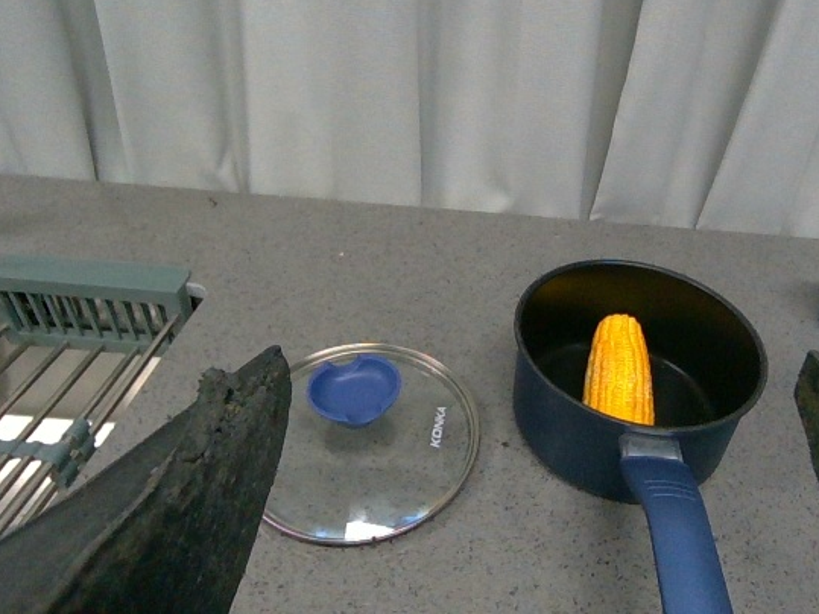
Does the end effector need a leftward or rightward shift to align with the corn? Answer: right
Estimate how much forward motion is left before the fingertips draw level with the corn. Answer: 239 millimeters
Would you say the end effector should go up or down, in its camera view, to point directly at the corn? Answer: down
